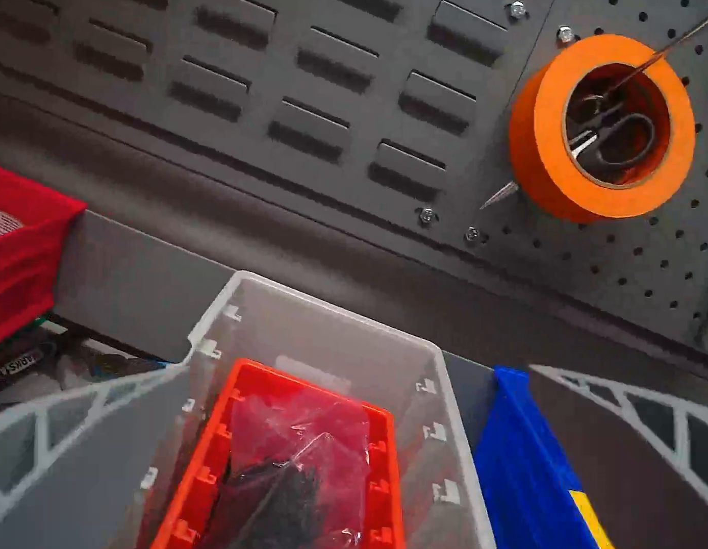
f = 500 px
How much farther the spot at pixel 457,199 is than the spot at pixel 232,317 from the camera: 6 centimetres.
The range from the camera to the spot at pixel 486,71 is 32 centimetres.
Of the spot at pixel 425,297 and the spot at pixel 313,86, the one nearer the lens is the spot at pixel 313,86.
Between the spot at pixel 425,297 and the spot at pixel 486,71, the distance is 18 centimetres.
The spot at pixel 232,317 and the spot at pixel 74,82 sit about 21 centimetres from each other.
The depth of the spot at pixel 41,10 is 31 centimetres.
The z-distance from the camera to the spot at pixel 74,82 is 32 centimetres.
